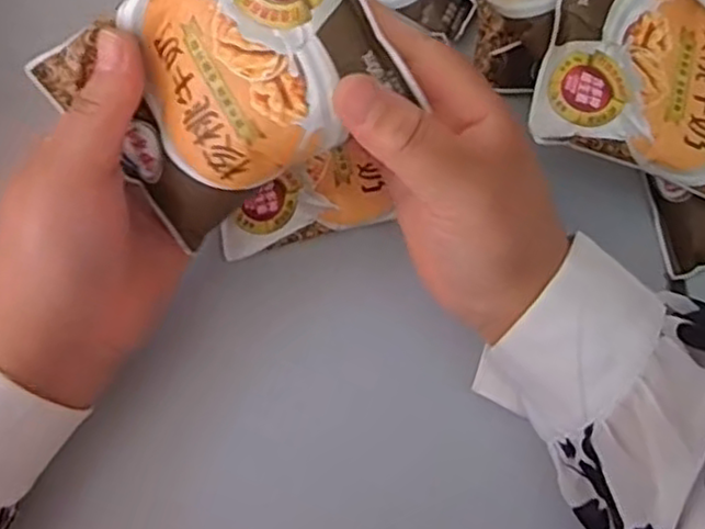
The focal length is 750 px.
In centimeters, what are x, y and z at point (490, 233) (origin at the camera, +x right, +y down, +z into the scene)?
(5.1, -1.2, 27.0)

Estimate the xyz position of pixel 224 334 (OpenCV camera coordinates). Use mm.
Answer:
(-64, 34, 387)

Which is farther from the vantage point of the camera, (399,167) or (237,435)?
(237,435)

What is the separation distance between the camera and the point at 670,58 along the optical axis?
336mm

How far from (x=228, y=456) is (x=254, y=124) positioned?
18.3cm

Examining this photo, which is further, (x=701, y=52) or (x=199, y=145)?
(x=701, y=52)

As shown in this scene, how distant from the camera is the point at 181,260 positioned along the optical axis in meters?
0.332

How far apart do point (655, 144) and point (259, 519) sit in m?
0.260

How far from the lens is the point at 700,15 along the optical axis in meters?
0.339

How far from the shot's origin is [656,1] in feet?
1.100

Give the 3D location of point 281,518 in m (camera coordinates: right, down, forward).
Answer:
(-0.034, 0.123, 0.380)

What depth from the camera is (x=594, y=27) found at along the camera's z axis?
0.334 metres

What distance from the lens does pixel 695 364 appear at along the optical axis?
286 mm

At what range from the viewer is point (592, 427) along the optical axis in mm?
295

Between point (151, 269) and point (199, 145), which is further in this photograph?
point (151, 269)

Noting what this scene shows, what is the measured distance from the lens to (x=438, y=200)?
0.267 metres

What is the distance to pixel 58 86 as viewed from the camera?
29.9cm

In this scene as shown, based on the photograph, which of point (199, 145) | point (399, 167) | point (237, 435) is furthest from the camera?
point (237, 435)

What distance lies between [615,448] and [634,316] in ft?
0.169

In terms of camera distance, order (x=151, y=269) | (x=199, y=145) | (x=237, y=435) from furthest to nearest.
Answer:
(x=237, y=435)
(x=151, y=269)
(x=199, y=145)

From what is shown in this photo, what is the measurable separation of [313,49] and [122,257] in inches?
4.42

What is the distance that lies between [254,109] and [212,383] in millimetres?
165

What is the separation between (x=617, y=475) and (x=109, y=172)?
0.229m
